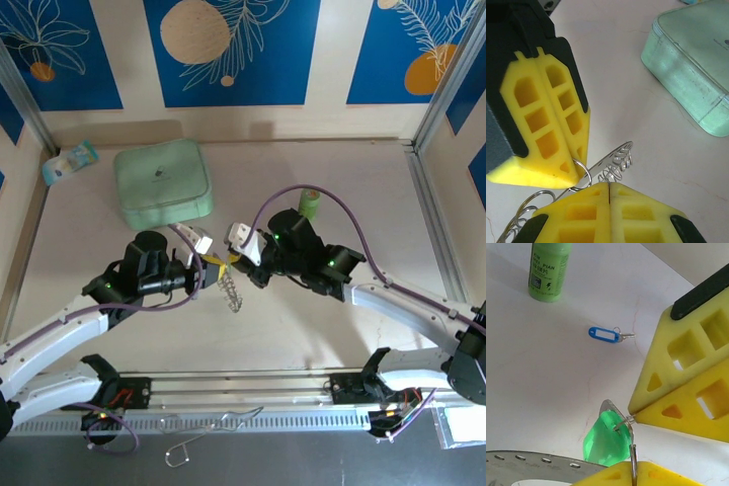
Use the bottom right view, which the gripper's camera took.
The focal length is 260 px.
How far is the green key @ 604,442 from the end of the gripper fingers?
The gap is 1.3 inches.
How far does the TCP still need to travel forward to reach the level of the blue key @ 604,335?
Around 12.8 inches forward.
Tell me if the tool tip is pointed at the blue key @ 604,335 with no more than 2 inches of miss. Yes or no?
No
